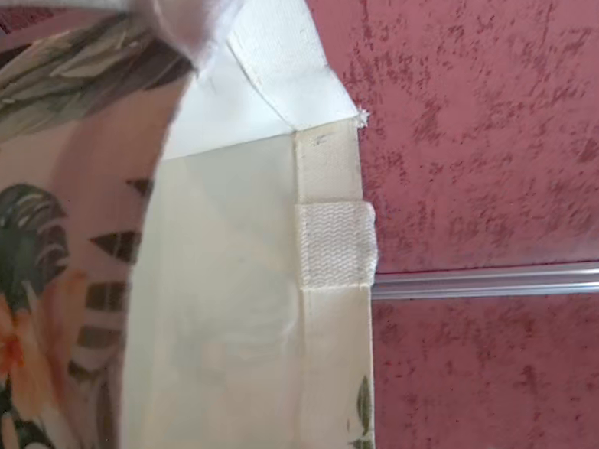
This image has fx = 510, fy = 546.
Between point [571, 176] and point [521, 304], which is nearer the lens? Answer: point [571, 176]
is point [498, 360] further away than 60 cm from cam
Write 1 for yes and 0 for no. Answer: 1
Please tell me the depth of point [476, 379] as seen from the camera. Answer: 95.4 cm
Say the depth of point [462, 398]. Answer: 94.4 cm
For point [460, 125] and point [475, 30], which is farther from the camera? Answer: point [460, 125]
